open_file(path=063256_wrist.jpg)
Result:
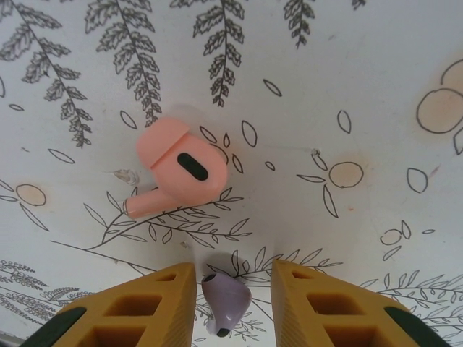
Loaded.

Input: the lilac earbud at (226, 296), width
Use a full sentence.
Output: A grasp on the lilac earbud at (226, 296) requires a jaw opening of about 1.3 centimeters.
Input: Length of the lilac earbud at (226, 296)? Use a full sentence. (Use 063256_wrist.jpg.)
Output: In the real world, the longest dimension of the lilac earbud at (226, 296) is about 1.8 centimeters.
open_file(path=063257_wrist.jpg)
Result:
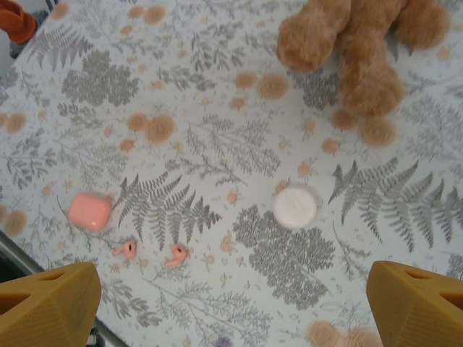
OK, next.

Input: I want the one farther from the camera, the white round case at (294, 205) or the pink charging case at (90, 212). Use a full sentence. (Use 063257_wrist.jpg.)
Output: Between the white round case at (294, 205) and the pink charging case at (90, 212), the object deeper in the scene is the pink charging case.
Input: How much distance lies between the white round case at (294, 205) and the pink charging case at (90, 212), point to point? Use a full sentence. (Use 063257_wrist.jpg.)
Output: The white round case at (294, 205) and the pink charging case at (90, 212) are 27.2 centimeters apart.
